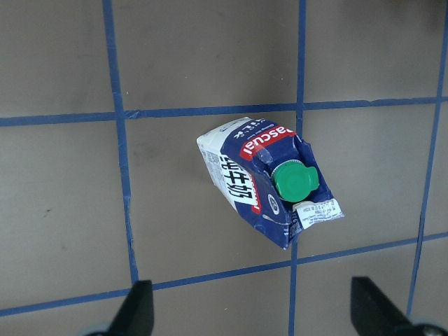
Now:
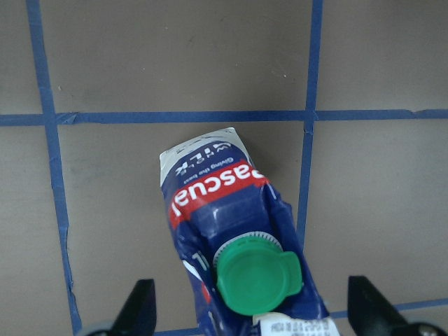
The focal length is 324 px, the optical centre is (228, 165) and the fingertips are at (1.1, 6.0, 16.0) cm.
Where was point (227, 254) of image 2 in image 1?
[280, 170]
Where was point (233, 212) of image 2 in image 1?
[280, 150]
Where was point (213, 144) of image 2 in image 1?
[255, 120]
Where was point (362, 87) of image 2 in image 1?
[334, 85]
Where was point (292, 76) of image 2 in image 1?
[286, 79]
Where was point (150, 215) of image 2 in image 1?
[190, 184]
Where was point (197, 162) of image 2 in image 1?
[249, 129]
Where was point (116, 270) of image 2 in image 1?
[165, 228]
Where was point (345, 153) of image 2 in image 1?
[325, 133]
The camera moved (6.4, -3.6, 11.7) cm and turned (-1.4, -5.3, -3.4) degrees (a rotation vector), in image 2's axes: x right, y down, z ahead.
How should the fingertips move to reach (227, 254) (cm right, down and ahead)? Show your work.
In image 1: (280, 170)
Lens distortion: small
With the camera's turn undone = (280, 170) rotated by (1.4, 5.3, 3.4) degrees = (311, 166)
Parallax in y = 166 - 254 = -88 px
Pixels from centre = 166 - 165 = 1 px
Depth = (focal length * move down - pixels from centre * move ahead) / parallax = (324 * (-3.6) - 1 * 11.7) / (-88) = (-1166.4 - 11.7) / (-88) = -1178.1 / (-88) = 13.4 cm
Right of the camera = (x - centre x) * depth / focal length = (227 - 228) * 13.4 / 324 = 0.0 cm
Down from the camera = (y - centre y) * depth / focal length = (254 - 165) * 13.4 / 324 = 3.7 cm
Offset = (right, down, depth) - fingertips = (0.0, 3.7, 13.4) - (1.1, 6.0, 16.0) = (-1.1, -2.3, -2.6) cm
Would the fingertips close on that exact spot? no
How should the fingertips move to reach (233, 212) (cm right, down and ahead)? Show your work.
In image 1: (280, 150)
Lens distortion: small
With the camera's turn undone = (280, 150) rotated by (1.4, 5.3, 3.4) degrees = (312, 146)
Parallax in x = 312 - 233 = 79 px
Pixels from centre = 312 - 228 = 84 px
Depth = (focal length * move right - pixels from centre * move ahead) / parallax = (324 * 6.4 - 84 * 11.7) / 79 = (2073.6 - 982.8) / 79 = 1090.8 / 79 = 13.8 cm
Right of the camera = (x - centre x) * depth / focal length = (233 - 228) * 13.8 / 324 = 0.2 cm
Down from the camera = (y - centre y) * depth / focal length = (212 - 165) * 13.8 / 324 = 2.0 cm
Offset = (right, down, depth) - fingertips = (0.2, 2.0, 13.8) - (1.1, 6.0, 16.0) = (-0.9, -4.0, -2.2) cm
Would the fingertips close on that exact spot? no
